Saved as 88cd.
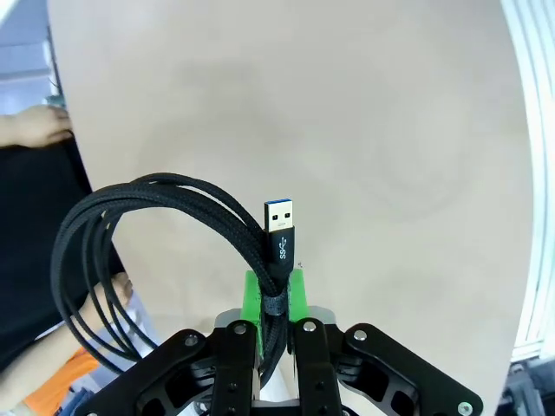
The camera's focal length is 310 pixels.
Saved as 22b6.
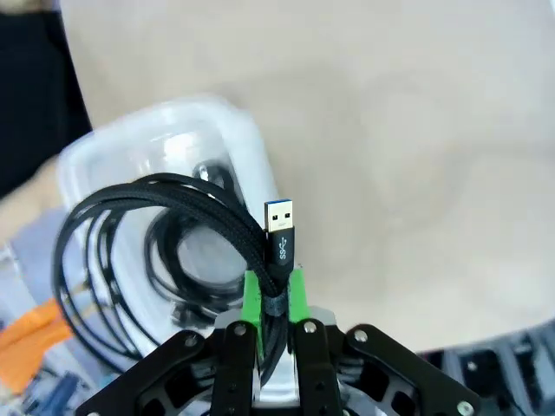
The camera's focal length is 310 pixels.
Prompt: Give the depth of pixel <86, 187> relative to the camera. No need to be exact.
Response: 29 centimeters

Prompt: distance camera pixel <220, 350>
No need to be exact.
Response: 10 centimeters

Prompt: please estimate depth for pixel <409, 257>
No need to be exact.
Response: 34 centimeters

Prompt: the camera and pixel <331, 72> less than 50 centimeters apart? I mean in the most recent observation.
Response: yes

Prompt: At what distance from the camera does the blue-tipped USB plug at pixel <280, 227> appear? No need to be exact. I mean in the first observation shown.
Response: 13 centimeters

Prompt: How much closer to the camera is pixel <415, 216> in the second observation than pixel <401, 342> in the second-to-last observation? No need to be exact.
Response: 7 centimeters

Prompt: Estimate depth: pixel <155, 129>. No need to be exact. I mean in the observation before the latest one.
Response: 37 centimeters

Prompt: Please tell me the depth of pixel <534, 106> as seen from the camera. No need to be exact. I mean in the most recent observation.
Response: 24 centimeters

